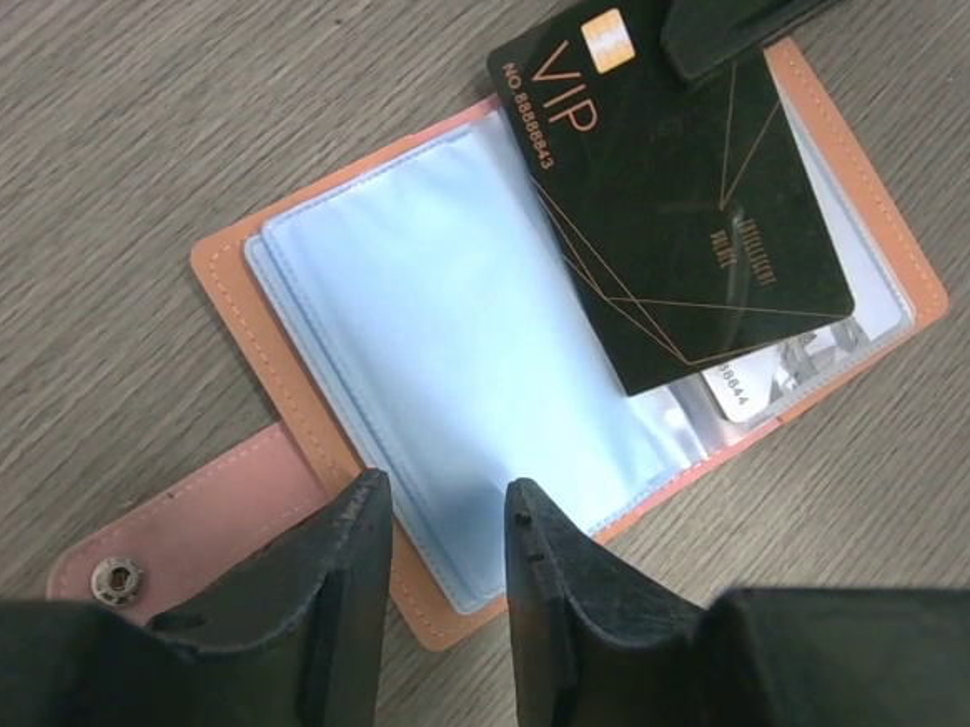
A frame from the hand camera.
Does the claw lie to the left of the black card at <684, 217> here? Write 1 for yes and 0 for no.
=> 1
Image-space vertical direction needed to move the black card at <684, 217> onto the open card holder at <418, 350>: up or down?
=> down
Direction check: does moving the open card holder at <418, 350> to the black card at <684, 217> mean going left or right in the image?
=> right
